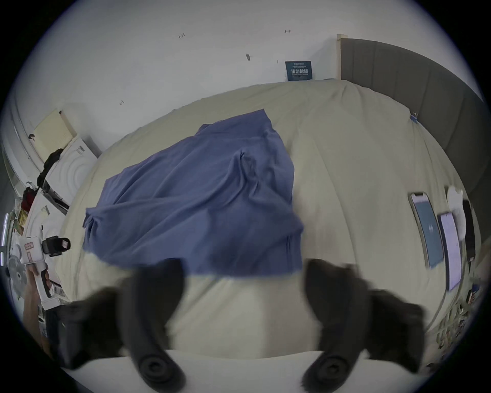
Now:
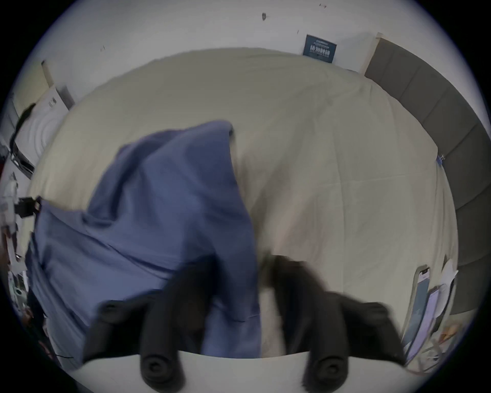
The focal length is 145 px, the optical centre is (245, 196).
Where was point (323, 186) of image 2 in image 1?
[293, 152]
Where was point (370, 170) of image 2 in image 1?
[322, 138]
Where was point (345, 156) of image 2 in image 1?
[305, 137]
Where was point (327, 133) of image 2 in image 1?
[294, 130]
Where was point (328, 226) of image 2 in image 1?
[299, 164]
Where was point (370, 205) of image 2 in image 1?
[323, 153]
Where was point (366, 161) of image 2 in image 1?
[319, 136]
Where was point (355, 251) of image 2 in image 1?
[318, 171]
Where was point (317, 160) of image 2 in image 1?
[289, 143]
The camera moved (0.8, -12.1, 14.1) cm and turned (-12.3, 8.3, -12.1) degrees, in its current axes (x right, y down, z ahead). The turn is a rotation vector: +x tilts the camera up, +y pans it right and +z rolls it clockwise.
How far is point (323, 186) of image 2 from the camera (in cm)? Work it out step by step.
Same point in image 1: (293, 152)
Lens distortion: too large to triangulate
Estimated depth ≈ 12.6 cm
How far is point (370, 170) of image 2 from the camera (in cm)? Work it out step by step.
Same point in image 1: (322, 138)
Lens distortion: too large to triangulate
Estimated depth ≈ 13.4 cm
